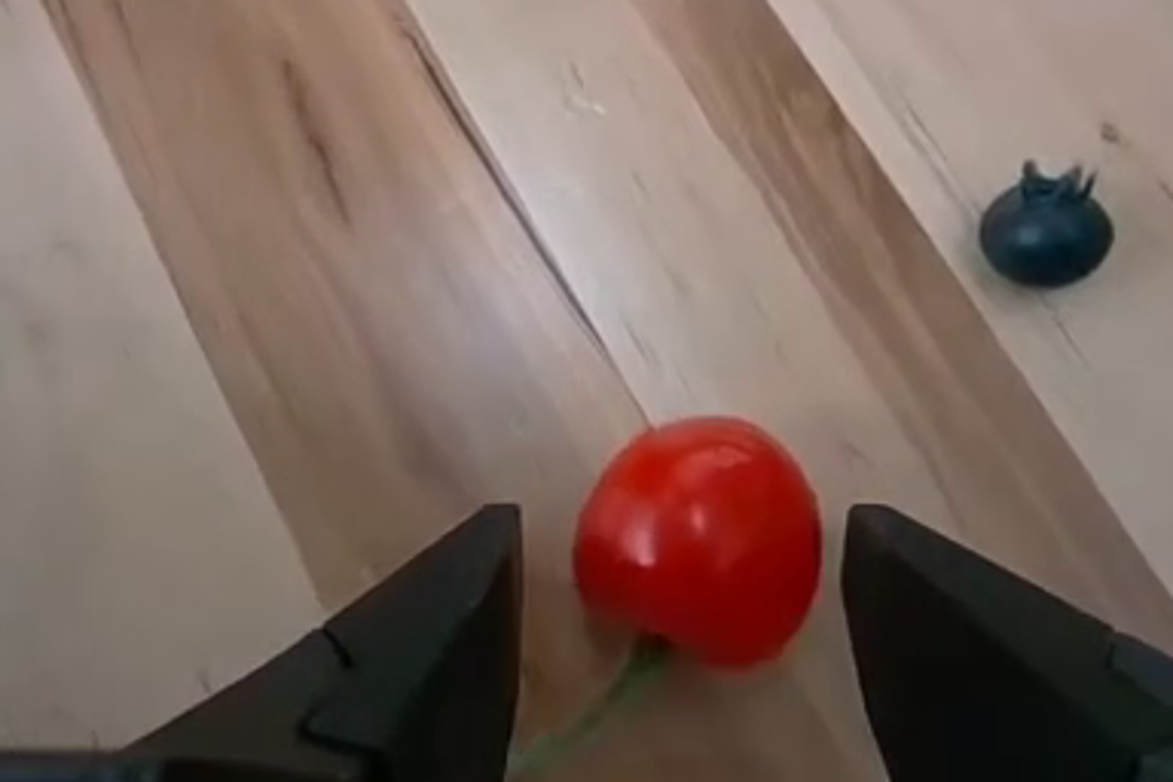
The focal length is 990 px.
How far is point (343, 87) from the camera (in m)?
0.13
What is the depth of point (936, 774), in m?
0.08
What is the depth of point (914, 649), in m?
0.09
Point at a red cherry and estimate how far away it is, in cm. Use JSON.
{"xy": [694, 539], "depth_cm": 9.9}
